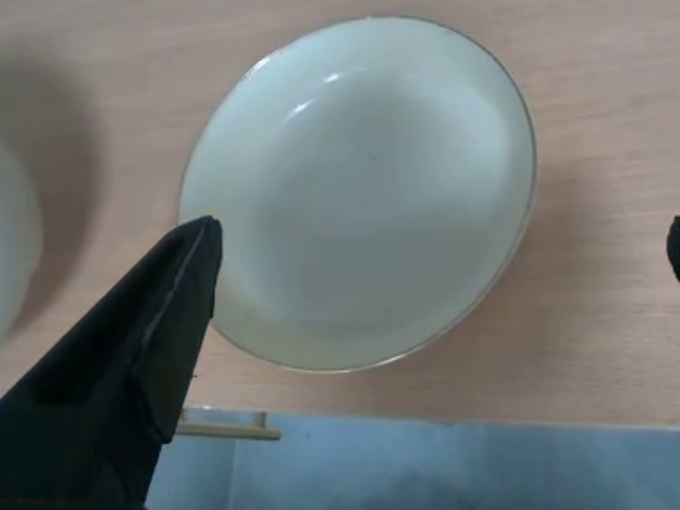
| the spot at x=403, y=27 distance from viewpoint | 25.1 cm |
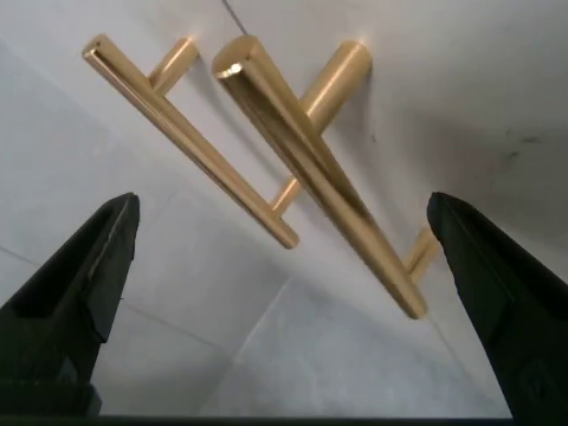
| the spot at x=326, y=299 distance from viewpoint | 85.4 cm |
